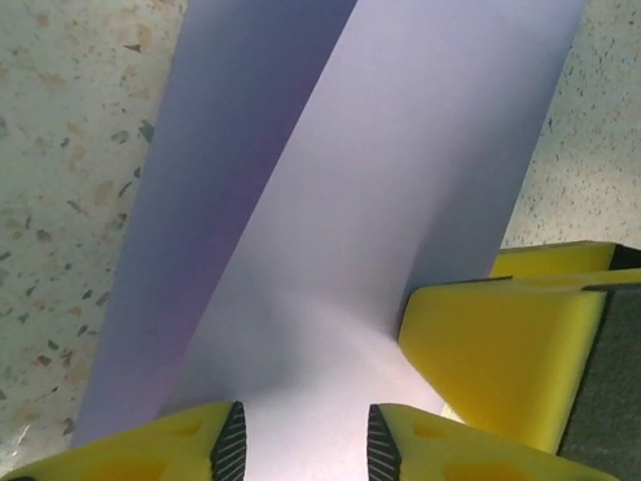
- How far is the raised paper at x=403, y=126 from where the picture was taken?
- 10.7 cm
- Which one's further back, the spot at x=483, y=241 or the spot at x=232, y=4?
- the spot at x=483, y=241
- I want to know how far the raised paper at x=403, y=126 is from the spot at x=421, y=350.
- 4.8 cm
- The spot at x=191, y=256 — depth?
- 9.8 cm
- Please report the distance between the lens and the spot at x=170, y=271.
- 9.8 cm
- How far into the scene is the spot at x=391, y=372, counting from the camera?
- 11.6 cm
